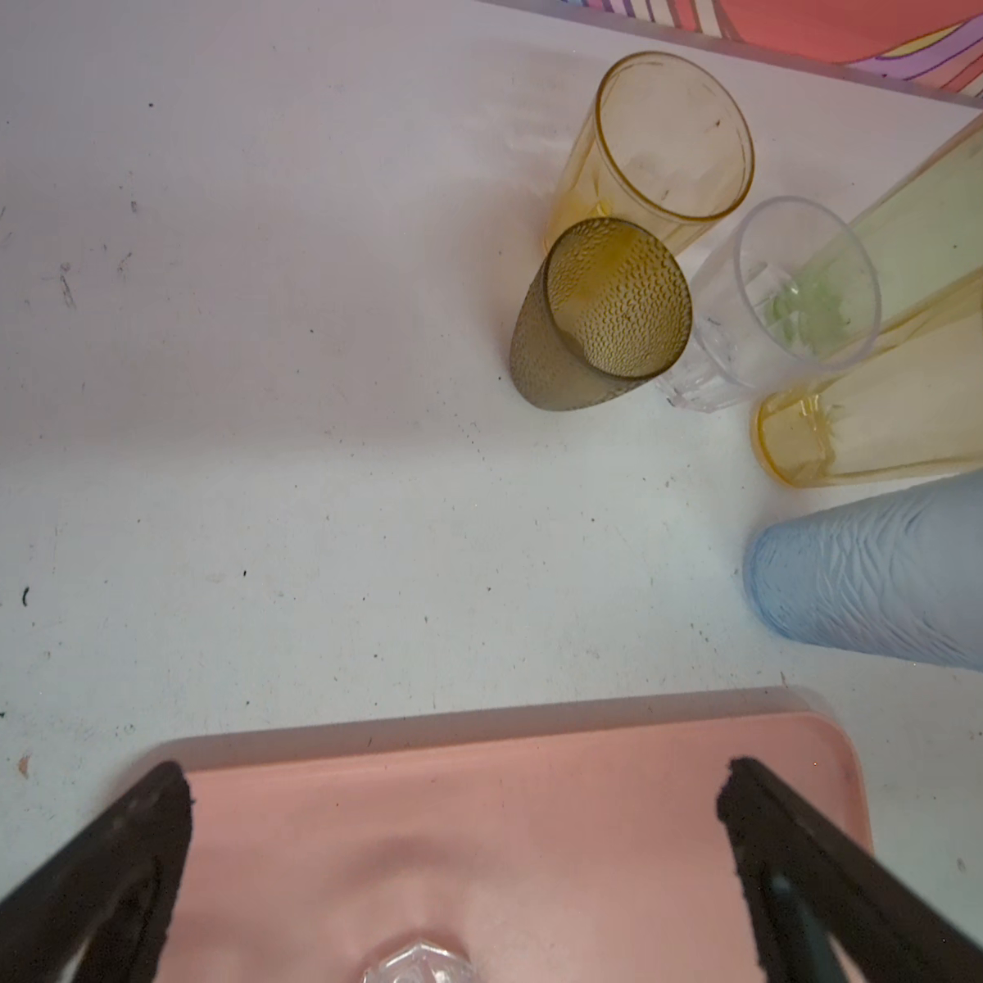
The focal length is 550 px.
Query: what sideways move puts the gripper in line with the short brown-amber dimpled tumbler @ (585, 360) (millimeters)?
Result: right by 57
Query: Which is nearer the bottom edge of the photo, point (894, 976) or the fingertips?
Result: point (894, 976)
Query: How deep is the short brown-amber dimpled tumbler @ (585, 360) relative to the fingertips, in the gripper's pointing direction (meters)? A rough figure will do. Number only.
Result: 0.17
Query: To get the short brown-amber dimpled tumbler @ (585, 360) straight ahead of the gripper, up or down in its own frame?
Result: up
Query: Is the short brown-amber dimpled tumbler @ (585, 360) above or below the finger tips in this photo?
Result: above
